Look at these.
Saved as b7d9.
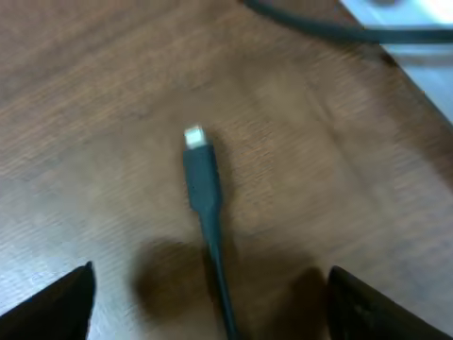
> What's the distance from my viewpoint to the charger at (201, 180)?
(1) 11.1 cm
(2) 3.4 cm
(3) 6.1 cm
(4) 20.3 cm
1
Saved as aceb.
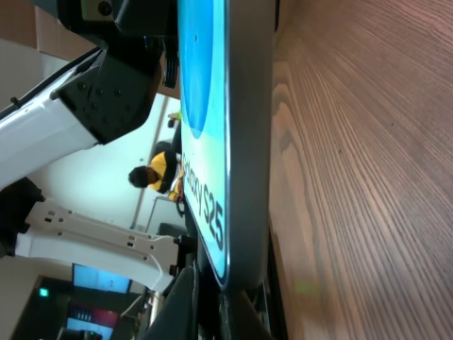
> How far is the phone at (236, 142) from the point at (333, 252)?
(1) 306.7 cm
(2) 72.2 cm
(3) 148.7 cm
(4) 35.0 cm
4
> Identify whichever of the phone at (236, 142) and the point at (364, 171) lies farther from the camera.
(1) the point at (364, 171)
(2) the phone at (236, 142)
1
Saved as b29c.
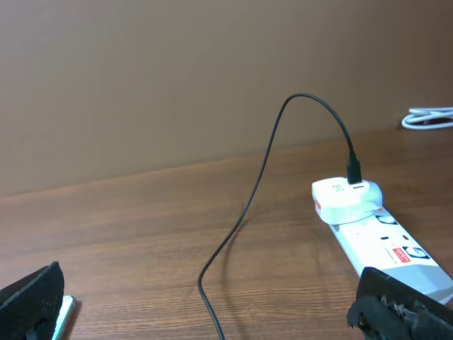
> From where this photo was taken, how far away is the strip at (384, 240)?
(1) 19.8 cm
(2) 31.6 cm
2
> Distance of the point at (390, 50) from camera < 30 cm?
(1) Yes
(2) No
2
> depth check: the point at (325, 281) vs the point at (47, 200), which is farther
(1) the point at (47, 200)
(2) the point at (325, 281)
1
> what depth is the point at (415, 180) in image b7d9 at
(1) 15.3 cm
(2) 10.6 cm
2
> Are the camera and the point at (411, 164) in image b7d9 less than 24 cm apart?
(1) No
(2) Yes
2
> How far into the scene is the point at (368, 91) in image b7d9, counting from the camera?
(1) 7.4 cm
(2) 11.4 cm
2
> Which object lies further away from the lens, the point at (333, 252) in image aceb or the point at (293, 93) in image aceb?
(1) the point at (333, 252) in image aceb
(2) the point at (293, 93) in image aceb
2
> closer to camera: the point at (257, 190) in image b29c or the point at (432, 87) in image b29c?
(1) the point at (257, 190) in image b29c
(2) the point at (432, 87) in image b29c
1
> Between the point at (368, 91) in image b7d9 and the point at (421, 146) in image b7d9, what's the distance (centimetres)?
2.6 cm
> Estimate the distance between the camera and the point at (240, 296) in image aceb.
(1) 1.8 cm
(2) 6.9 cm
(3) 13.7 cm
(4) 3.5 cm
2
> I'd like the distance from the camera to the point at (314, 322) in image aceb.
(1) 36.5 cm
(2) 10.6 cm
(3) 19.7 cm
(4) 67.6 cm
1
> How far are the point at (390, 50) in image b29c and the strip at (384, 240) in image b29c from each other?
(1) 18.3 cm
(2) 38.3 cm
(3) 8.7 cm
2
